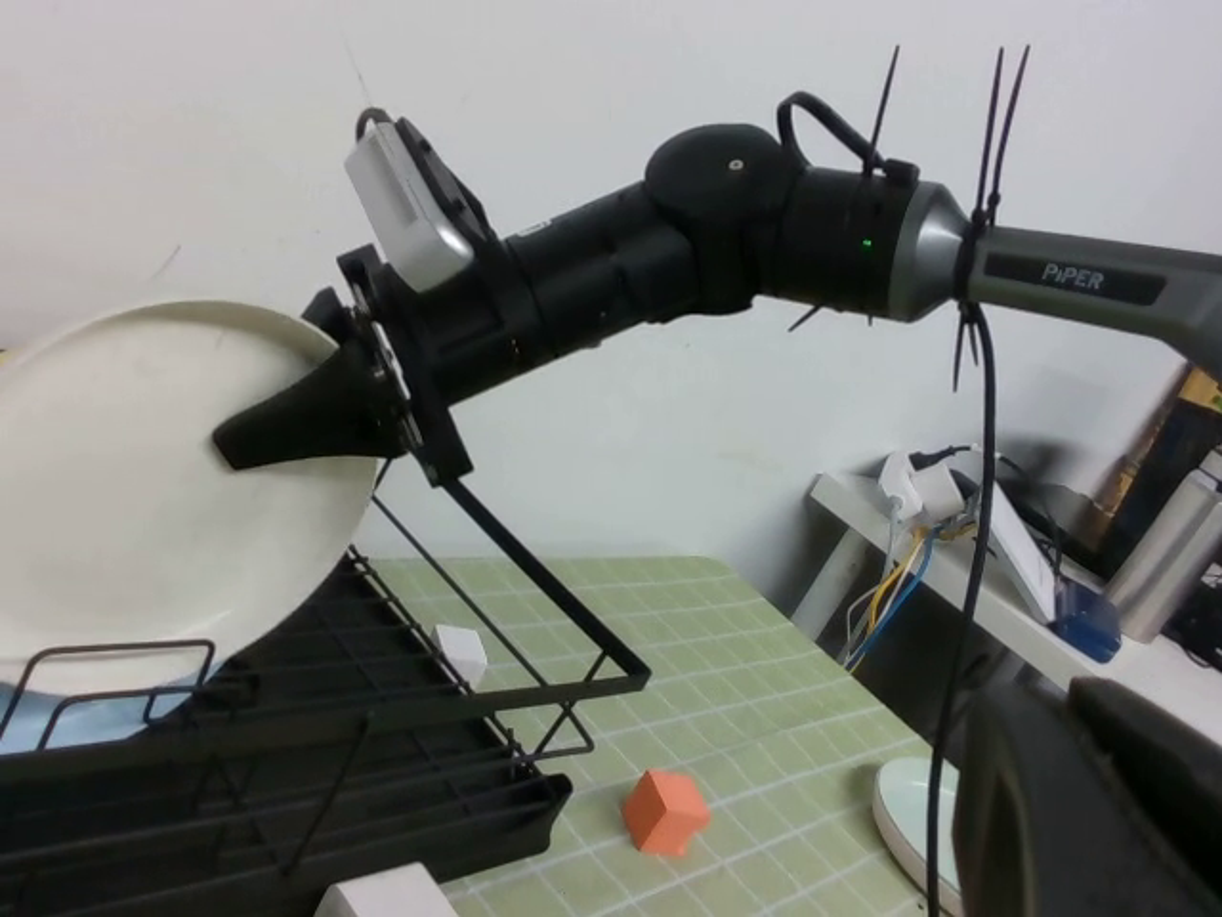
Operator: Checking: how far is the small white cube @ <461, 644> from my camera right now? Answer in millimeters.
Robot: 800
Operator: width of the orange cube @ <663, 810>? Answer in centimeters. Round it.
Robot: 5
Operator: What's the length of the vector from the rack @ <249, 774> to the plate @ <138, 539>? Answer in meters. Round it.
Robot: 0.17
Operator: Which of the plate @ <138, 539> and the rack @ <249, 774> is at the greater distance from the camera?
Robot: rack
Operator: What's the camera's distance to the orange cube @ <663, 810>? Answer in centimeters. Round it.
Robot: 76
